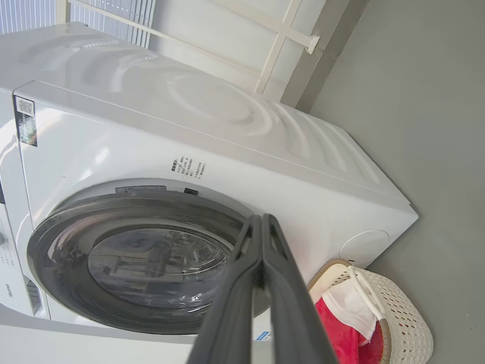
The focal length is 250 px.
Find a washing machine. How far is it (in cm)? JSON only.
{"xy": [117, 157], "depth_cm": 37.2}
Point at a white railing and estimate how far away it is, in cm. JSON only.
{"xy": [281, 27], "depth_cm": 105.5}
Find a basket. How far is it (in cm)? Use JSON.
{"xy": [405, 329], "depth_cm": 39.5}
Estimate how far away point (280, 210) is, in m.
0.456
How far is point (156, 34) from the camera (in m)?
1.076
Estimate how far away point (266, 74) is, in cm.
116.8
